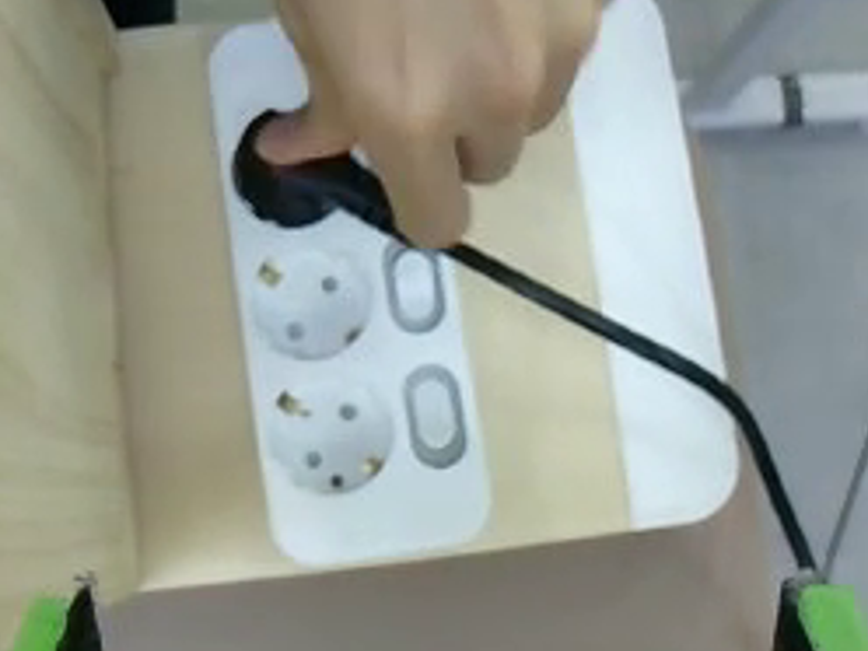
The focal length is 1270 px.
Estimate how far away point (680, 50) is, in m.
1.45
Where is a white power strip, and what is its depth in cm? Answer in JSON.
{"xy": [355, 344], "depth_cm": 39.2}
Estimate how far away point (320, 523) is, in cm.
38.2
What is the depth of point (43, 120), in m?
0.34
